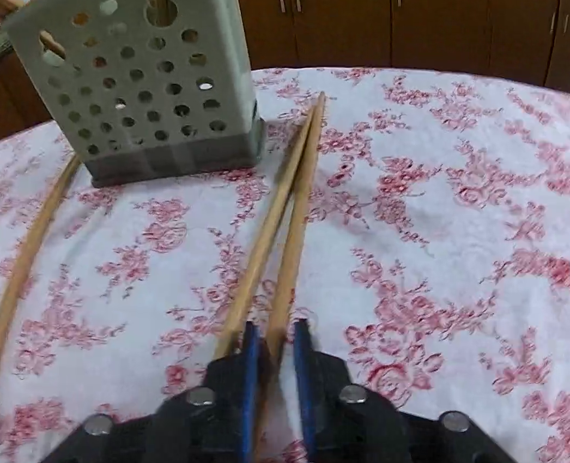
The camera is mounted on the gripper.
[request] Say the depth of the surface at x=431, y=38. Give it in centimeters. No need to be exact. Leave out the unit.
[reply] 109
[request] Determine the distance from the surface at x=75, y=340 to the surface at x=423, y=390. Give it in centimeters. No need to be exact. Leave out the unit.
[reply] 16
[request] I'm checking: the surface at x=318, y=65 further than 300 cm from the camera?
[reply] No
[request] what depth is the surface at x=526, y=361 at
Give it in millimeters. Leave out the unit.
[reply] 105
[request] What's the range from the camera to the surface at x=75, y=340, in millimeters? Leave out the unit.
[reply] 135
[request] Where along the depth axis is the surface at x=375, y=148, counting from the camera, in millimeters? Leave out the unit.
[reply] 203
